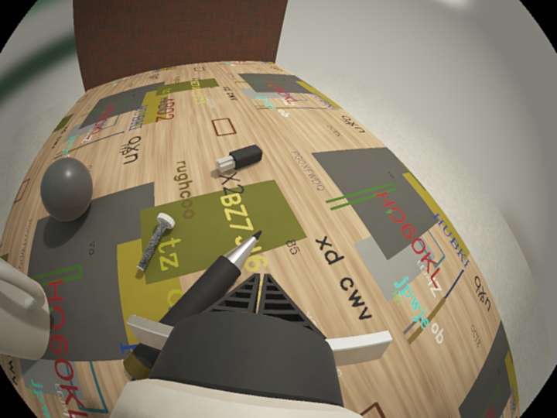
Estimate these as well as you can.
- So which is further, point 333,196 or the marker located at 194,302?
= point 333,196
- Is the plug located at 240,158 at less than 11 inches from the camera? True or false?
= true
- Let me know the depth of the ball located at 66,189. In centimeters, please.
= 8.9
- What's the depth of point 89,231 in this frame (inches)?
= 4.5
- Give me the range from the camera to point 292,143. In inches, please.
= 9.1
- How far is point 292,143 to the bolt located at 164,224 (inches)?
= 6.6
